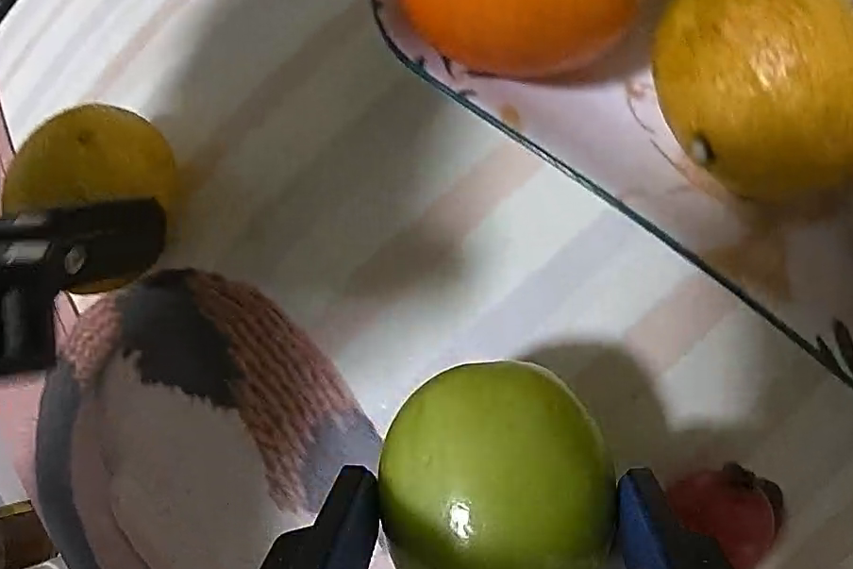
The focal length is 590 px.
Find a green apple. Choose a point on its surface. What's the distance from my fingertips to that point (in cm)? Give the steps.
Where the fingertips would meet: pixel (500, 493), depth ≈ 12.9 cm
Green apple: pixel (496, 476), depth ≈ 9.8 cm
Ahead = object depth - fingertip depth = 9.8 - 12.9 = -3.1 cm
Right of the fingertips ≈ -0.1 cm
Down from the fingertips ≈ -1.2 cm
Distance = √(ahead² + right² + down²) = √((-3.1)² + (-0.1)² + (-1.2)²) = 3.3 cm
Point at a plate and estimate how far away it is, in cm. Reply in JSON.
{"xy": [794, 263], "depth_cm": 13.6}
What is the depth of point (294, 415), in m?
0.17
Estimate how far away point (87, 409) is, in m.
0.18
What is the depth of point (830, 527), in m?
0.14
